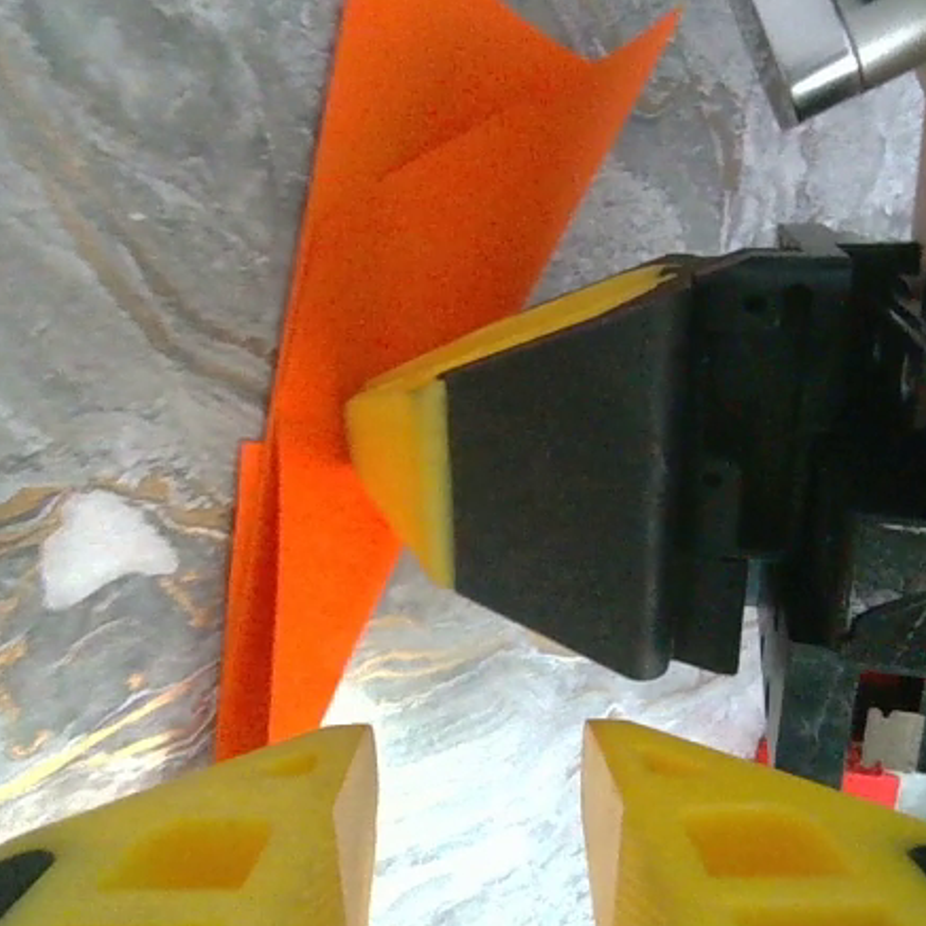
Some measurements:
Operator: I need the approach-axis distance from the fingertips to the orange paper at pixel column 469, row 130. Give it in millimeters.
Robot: 117
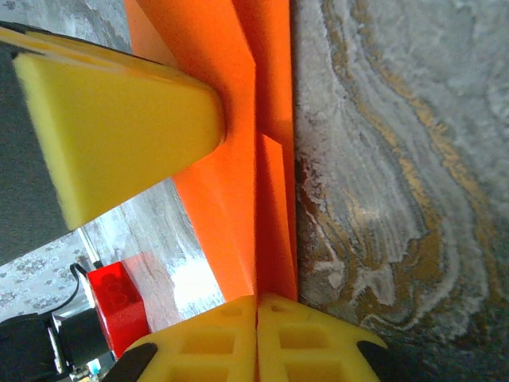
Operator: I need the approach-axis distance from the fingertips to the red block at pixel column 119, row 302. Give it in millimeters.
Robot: 131
